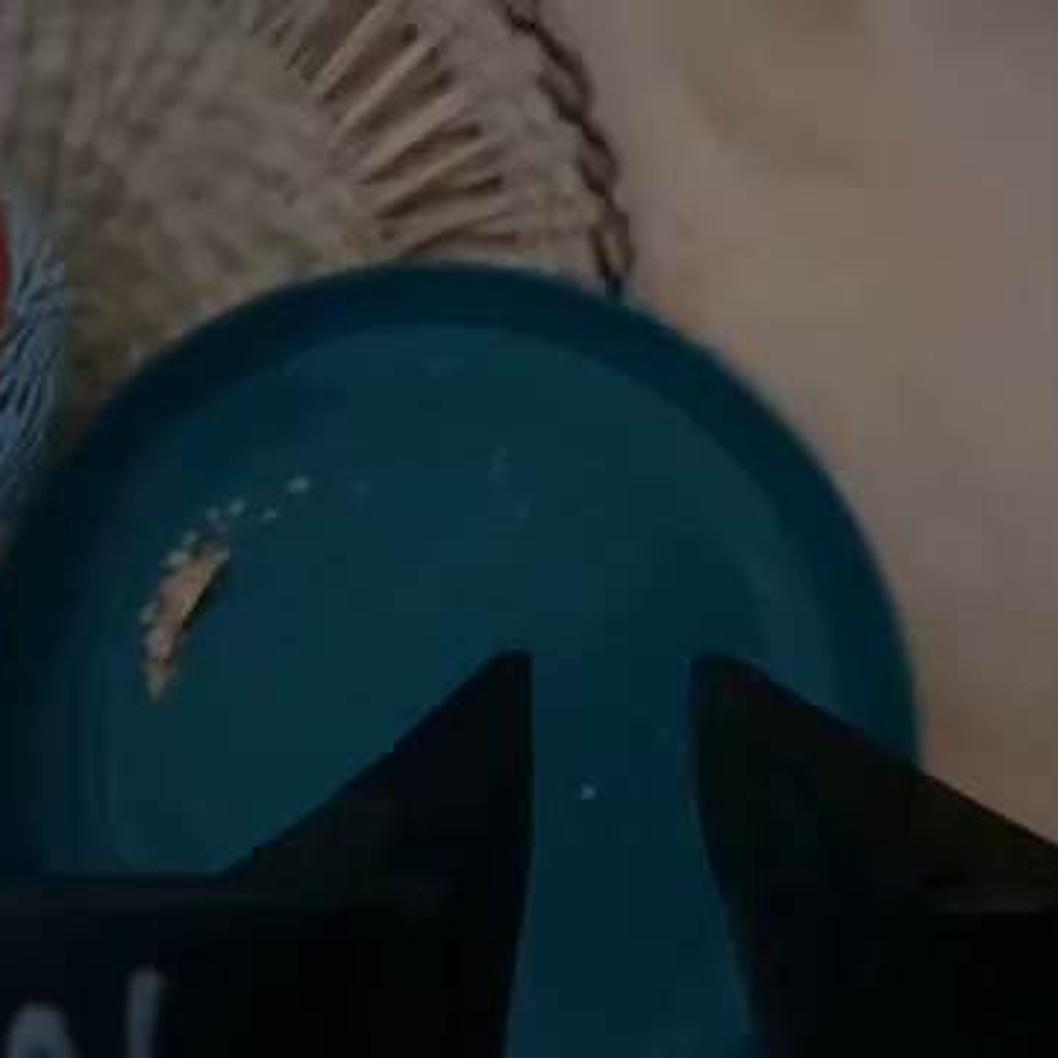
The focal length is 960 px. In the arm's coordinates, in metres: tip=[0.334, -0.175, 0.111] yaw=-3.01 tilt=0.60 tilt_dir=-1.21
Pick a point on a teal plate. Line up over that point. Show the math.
Teal plate: pixel (506, 480)
Spot straight below the gripper: (663, 732)
Offset right in the image: about -0.034 m
Offset up in the image: about 0.057 m
Image right, in the arm's axes = (cos(yaw), sin(yaw)) = (cos(-3.01), sin(-3.01)) = (-0.991, -0.131)
Image up, in the arm's axes = (-sin(yaw), cos(yaw)) = (0.131, -0.991)
Move = offset right * image right + offset up * image up = -0.034 * (-0.991, -0.131) + 0.057 * (0.131, -0.991) = (0.041, -0.052) m
Target = tip + move = (0.334, -0.175) + (0.041, -0.052) = (0.375, -0.227) m
Distance to move = sqrt(0.041^2 + (-0.052)^2) = 0.066 m
Lined up to begin with (within 0.02 m)? 0.066 >= 0.02, so no
